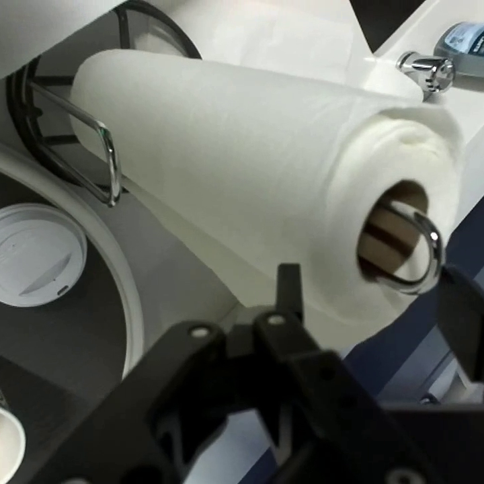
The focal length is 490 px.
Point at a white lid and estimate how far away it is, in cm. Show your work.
Location: (26, 246)
Edge pixels: (26, 204), (26, 306)
Apparent size = 306 - 204 = 102 px
True size ≈ 8.8 cm
Depth = focal length × true size / apparent size = 490 × 8.8 / 102 = 42.3 cm
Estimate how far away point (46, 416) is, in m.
0.479
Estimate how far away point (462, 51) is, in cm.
60.7
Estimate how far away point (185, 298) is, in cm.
55.0
